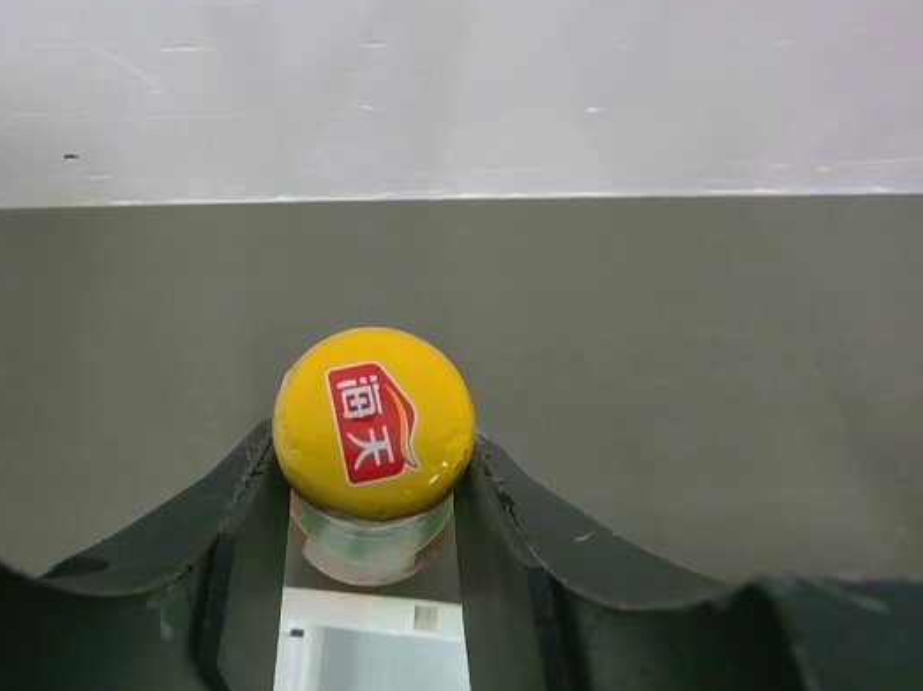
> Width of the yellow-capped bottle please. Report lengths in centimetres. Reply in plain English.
Just about 3.2 cm.
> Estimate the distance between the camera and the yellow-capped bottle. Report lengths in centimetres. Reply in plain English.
The depth is 10.9 cm.
